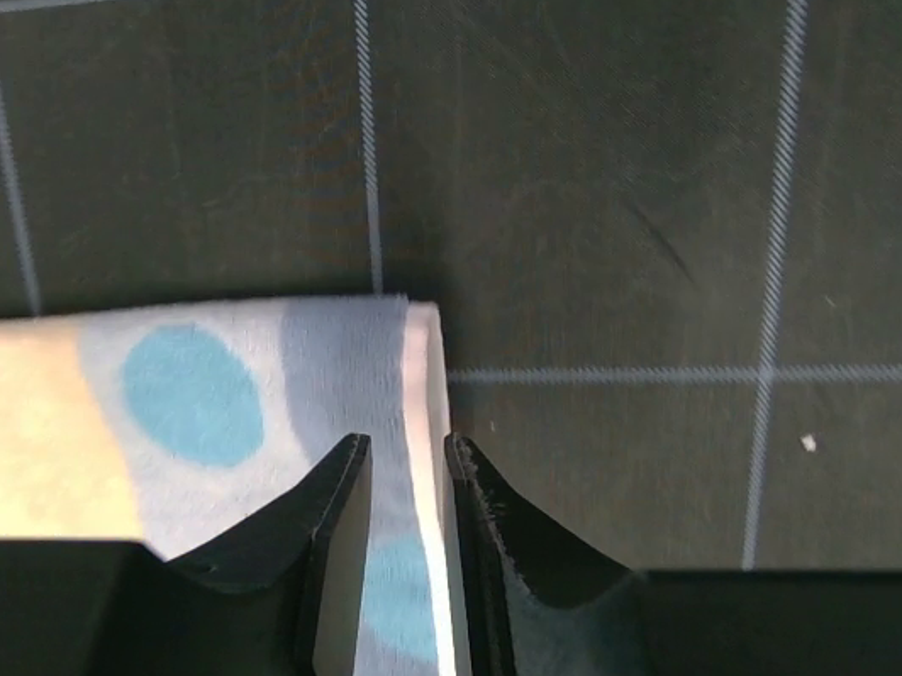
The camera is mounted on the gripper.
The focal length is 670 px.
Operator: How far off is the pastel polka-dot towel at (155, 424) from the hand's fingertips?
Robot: 88mm
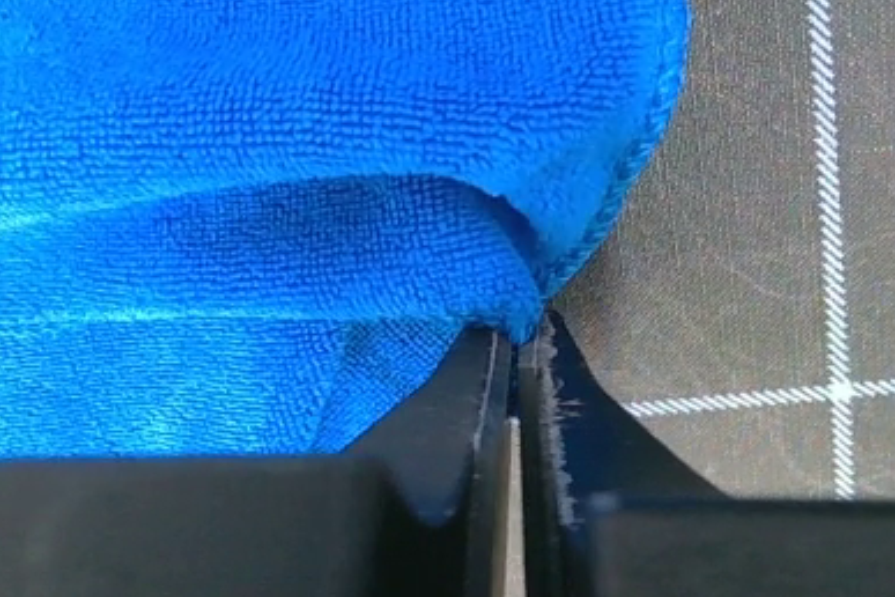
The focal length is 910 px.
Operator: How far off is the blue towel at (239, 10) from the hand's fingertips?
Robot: 66mm
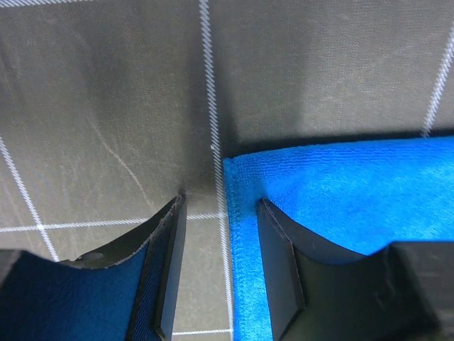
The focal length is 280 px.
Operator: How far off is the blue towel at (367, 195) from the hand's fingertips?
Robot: 79mm
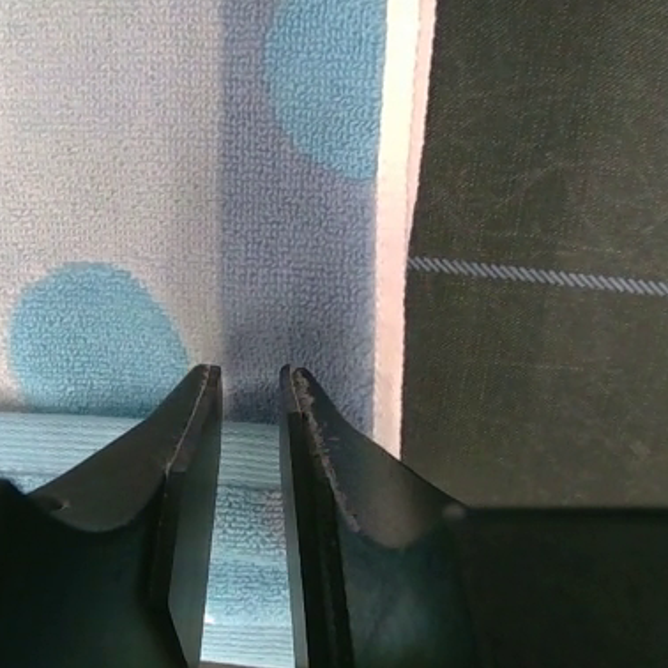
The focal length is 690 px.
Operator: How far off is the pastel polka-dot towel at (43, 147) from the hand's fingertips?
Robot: 68mm
